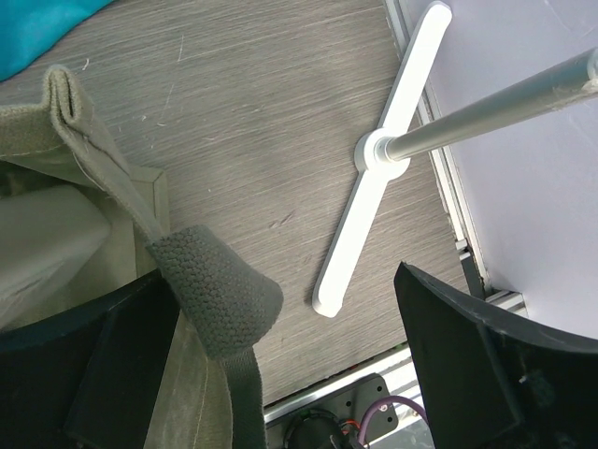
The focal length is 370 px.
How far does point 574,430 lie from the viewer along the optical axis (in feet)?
0.20

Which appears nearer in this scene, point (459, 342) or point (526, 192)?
point (459, 342)

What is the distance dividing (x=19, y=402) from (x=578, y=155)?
0.43 metres

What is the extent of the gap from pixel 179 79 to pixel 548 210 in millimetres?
412

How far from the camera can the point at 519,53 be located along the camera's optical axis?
35.6 centimetres

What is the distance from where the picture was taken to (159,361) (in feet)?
0.41

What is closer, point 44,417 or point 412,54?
point 44,417

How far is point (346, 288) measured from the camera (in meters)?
0.40

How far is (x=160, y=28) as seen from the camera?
36.7 centimetres

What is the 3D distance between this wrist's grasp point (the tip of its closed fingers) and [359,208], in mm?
262

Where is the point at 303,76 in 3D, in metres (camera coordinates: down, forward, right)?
(-0.166, 0.400, 0.010)

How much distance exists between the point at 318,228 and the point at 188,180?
148 mm

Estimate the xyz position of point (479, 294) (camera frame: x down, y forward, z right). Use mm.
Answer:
(86, 479, 244)

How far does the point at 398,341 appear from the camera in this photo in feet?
1.42

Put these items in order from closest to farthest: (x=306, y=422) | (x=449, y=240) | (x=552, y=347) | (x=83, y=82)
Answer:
(x=552, y=347)
(x=83, y=82)
(x=306, y=422)
(x=449, y=240)

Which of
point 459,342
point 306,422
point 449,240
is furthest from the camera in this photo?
point 449,240

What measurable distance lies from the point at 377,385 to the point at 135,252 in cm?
30.4

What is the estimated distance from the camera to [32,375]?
65 mm

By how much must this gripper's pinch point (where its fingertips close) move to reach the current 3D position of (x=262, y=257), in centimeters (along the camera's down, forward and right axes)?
(1.3, 24.6, -3.2)

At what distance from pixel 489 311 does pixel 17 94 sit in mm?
424

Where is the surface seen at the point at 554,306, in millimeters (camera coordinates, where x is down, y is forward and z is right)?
(91, 428, 307)

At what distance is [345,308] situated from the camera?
418 millimetres

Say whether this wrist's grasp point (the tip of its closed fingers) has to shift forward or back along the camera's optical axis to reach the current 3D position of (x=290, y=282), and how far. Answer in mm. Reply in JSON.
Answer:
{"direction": "forward", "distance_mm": 254}

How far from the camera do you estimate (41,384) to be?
6.8cm

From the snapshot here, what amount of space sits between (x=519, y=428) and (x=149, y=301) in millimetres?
102

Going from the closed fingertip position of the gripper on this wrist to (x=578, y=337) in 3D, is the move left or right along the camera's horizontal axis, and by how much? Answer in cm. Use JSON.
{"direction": "right", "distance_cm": 6.2}

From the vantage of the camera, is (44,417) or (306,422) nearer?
(44,417)
